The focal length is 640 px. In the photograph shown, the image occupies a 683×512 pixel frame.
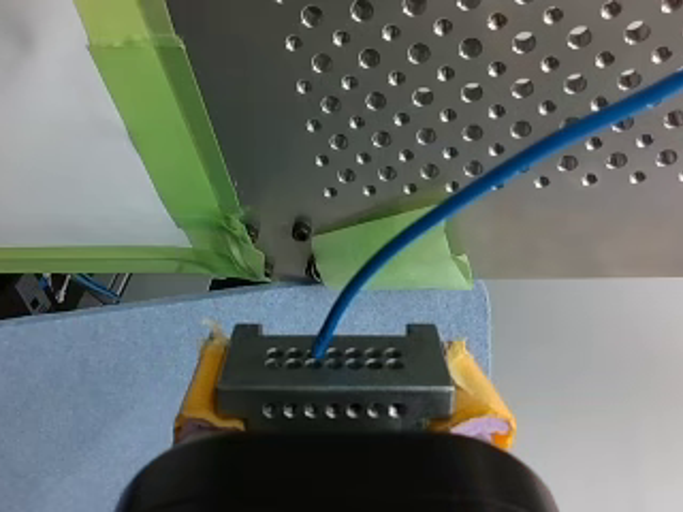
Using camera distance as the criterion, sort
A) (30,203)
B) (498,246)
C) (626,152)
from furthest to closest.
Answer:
(30,203)
(498,246)
(626,152)

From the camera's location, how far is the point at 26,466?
1.496 ft

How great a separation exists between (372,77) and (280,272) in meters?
0.138

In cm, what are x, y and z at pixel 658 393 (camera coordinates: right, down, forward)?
(35.4, 15.4, 72.8)

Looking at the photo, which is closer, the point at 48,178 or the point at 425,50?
the point at 425,50

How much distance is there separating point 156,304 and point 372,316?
130 mm

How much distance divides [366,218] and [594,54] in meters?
0.130

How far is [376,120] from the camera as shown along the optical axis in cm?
28.9

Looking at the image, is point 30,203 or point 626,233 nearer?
point 626,233

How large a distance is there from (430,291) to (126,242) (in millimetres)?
182

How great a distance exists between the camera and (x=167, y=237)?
372 mm

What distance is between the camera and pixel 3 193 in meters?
0.362

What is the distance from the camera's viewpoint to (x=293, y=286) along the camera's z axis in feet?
1.227

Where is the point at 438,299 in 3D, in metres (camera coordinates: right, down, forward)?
(0.058, 0.026, 0.383)

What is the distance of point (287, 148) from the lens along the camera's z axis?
1.008 feet

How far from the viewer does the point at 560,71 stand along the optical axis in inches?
10.26

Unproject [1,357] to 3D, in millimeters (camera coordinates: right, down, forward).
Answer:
(-213, 64, 397)

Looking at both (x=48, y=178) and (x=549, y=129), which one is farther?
(x=48, y=178)

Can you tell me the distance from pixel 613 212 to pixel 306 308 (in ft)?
0.571

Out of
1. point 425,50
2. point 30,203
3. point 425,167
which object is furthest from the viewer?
point 30,203

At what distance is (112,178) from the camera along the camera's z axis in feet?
1.110

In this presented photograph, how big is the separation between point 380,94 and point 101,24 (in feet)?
0.399

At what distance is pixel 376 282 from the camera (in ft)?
1.148
